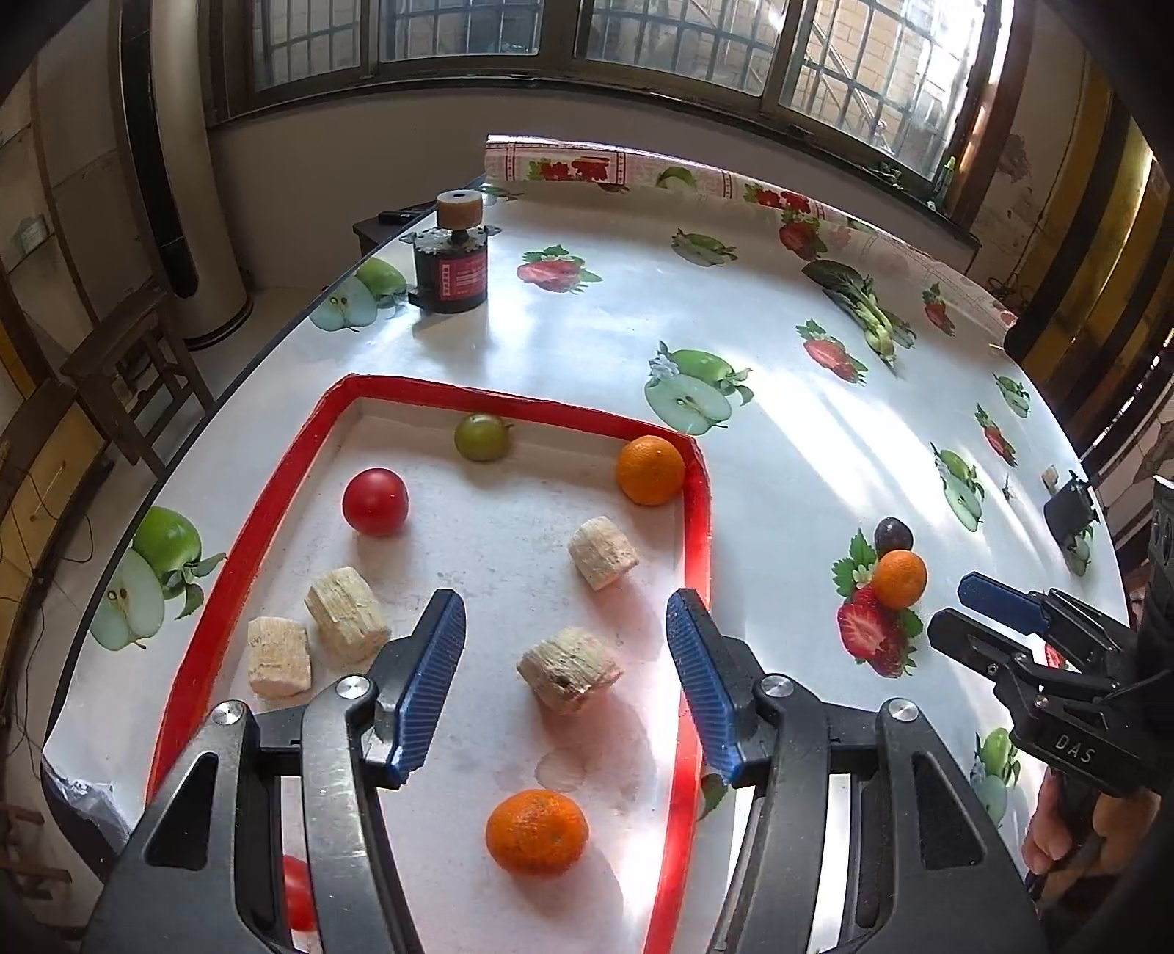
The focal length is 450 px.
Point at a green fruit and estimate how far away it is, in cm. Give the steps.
Position in the image: (483, 435)
Endpoints: (454, 437), (509, 437)
Span in the image = 509 - 454 = 55 px
Actual span ~ 2.9 cm
Depth = focal length * actual span / span in the image = 450 * 2.9 / 55 = 23.7 cm
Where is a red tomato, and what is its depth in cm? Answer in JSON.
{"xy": [376, 494], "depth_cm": 19.3}
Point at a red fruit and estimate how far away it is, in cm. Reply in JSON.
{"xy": [552, 276], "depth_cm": 37.3}
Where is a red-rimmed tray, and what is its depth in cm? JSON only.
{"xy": [197, 677], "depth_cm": 13.0}
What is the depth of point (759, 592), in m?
0.217
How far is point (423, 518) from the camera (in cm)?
21.7
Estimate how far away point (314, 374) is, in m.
0.264
